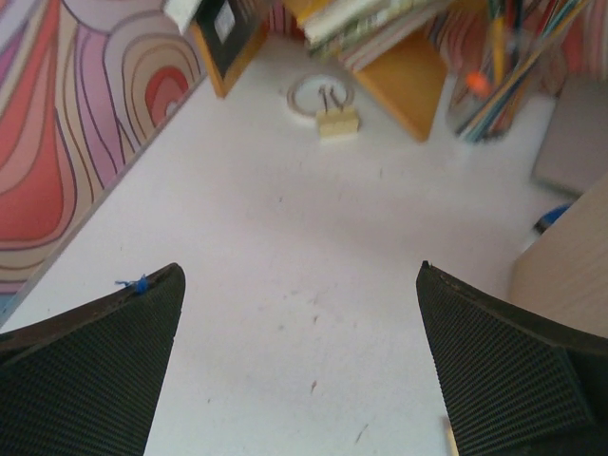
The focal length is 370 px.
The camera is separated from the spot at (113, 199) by 467 mm.
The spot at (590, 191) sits 277 mm from the camera.
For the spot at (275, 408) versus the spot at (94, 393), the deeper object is the spot at (275, 408).
